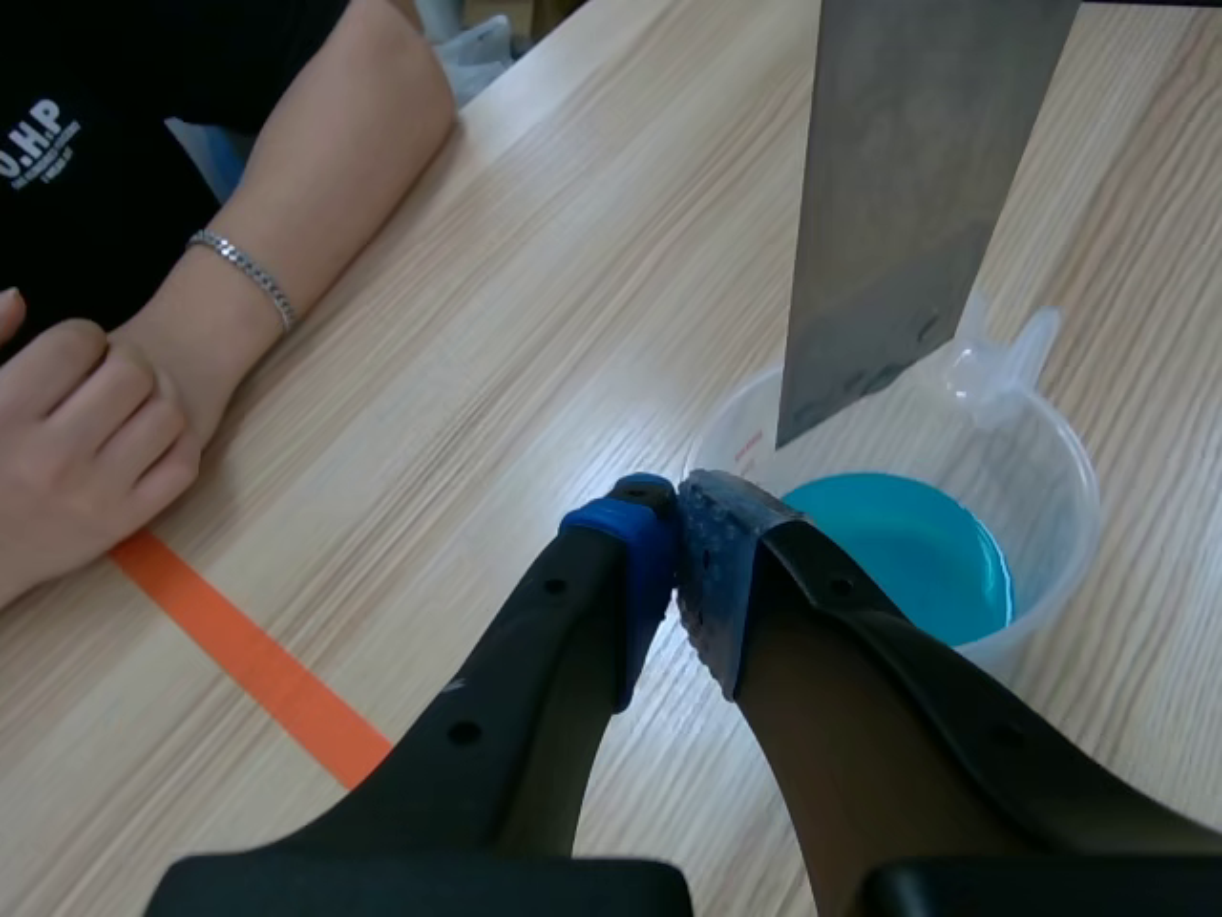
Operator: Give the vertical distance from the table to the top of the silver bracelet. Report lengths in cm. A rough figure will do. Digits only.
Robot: 6
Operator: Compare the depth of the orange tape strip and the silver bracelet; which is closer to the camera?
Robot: orange tape strip
